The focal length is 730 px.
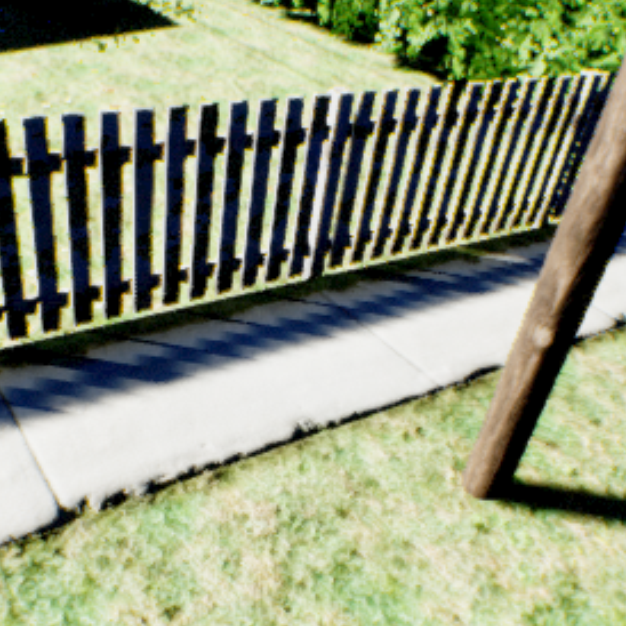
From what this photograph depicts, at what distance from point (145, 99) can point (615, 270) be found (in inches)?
207

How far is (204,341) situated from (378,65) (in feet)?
26.0

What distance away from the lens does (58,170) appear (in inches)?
151

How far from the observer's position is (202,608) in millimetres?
2722

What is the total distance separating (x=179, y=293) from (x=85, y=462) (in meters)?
1.59

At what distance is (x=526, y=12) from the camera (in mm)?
9130

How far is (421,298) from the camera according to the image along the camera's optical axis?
5175mm

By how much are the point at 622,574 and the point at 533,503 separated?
50 cm

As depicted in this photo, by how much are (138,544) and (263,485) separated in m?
0.67

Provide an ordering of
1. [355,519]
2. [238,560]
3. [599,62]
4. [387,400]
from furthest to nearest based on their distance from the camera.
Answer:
[599,62] → [387,400] → [355,519] → [238,560]

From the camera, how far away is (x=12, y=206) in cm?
374

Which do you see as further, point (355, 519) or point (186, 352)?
point (186, 352)

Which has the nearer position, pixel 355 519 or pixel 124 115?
pixel 355 519

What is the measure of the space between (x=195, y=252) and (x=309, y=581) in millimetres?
2336

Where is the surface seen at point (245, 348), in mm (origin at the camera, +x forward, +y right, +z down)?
(4326, -408, 230)

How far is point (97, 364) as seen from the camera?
13.0 ft

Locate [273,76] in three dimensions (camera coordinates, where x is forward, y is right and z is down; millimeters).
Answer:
(9895, -549, -2974)

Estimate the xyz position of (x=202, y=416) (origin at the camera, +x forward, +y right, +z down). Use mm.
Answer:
(3729, -581, 553)

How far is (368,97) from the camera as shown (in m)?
4.83

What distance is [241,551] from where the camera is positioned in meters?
3.00

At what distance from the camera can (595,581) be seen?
3171mm

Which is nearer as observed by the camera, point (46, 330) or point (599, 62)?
point (46, 330)

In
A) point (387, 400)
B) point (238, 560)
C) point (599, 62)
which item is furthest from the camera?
point (599, 62)
